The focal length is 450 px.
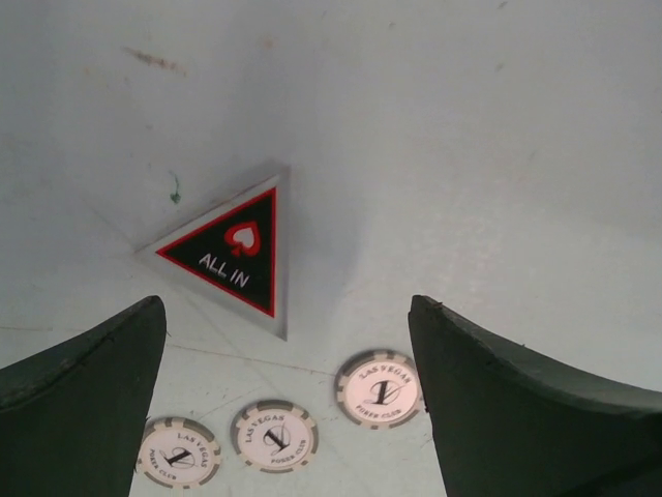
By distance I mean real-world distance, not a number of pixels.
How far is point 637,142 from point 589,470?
0.15m

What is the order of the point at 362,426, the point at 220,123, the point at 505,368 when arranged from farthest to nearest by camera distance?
the point at 362,426, the point at 220,123, the point at 505,368

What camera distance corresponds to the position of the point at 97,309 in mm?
179

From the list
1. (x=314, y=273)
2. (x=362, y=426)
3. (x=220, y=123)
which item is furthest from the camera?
(x=362, y=426)

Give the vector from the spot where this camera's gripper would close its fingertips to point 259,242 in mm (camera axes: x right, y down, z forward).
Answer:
(-14, -20, 26)

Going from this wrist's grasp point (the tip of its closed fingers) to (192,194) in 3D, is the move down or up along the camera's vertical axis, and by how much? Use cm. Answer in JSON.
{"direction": "up", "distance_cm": 3.9}

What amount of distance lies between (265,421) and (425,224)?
0.370 feet

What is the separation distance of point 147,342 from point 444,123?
0.13m

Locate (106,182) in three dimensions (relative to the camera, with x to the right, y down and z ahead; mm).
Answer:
(-86, -25, 163)

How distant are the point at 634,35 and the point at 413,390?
0.520 feet

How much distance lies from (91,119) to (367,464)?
19.4 cm

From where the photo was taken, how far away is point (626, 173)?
0.589 ft

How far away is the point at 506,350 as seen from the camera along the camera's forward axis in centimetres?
9.9

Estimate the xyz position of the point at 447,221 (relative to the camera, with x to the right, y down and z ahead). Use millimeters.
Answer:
(45, -11, 179)

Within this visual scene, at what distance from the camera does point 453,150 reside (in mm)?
171

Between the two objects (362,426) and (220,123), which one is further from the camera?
(362,426)

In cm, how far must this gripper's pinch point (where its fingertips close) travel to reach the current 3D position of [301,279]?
3.4

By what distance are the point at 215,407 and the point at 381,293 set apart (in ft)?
0.30

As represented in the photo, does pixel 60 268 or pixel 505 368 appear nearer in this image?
pixel 505 368

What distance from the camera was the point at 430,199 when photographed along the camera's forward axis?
0.18m

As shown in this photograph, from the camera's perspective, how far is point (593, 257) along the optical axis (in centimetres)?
18.9

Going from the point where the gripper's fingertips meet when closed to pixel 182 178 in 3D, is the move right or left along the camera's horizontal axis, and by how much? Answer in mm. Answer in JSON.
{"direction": "left", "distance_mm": 42}

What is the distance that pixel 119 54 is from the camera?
0.15 metres

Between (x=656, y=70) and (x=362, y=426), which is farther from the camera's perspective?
(x=362, y=426)

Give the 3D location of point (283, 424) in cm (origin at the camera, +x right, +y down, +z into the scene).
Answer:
(-2.2, 8.0, 20.1)

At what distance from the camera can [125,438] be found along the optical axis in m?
0.11

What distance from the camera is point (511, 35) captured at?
160 millimetres
